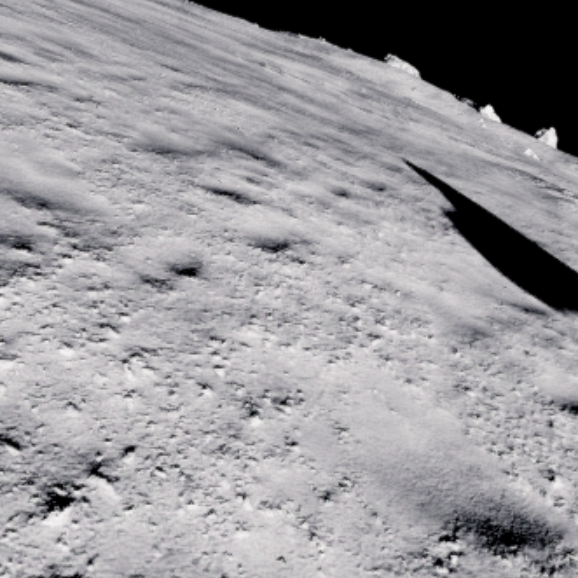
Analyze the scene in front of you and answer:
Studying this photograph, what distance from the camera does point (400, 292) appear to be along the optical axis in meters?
6.25

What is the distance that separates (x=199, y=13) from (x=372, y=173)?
3193cm

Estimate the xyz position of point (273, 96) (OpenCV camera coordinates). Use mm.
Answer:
(-400, -4793, 13269)

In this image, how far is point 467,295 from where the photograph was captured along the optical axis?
6999 millimetres

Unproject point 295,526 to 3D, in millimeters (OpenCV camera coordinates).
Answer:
(17, 1204, 3172)

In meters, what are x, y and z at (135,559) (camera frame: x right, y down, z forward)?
(-0.69, 1.16, 2.63)

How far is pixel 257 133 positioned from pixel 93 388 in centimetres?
690

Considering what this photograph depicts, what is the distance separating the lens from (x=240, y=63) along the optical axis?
1550 centimetres

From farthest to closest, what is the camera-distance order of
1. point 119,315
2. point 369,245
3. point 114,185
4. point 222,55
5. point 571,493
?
point 222,55 → point 369,245 → point 114,185 → point 571,493 → point 119,315

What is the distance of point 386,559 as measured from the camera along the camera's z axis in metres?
3.28

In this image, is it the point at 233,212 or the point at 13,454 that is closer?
the point at 13,454

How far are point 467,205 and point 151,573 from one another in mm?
10244

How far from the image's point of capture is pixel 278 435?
3.64 m

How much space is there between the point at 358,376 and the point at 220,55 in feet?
44.4

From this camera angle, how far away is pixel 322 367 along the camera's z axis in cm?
443

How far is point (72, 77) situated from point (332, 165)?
4.50 meters

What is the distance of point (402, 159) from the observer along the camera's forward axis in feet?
43.6

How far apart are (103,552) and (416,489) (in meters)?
2.00

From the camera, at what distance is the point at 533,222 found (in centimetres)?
1298

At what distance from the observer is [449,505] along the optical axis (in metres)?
3.83

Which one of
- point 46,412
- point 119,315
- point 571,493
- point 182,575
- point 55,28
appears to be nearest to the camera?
point 182,575

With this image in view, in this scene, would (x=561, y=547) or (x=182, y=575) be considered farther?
(x=561, y=547)

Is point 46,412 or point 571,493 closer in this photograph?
point 46,412
